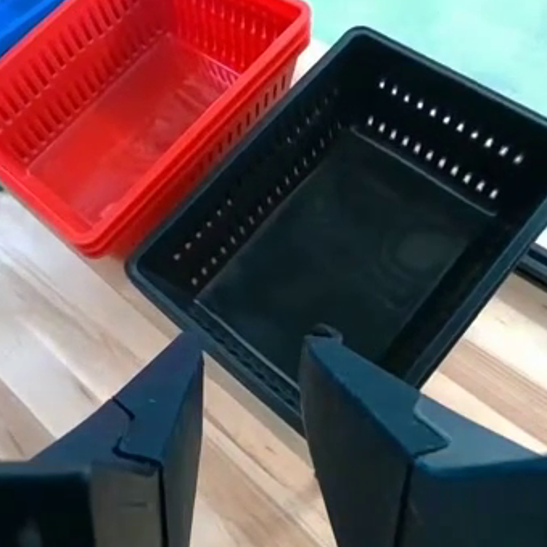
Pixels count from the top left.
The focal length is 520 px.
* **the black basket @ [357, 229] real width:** 15.5 cm
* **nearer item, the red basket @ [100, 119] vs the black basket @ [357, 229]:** The black basket
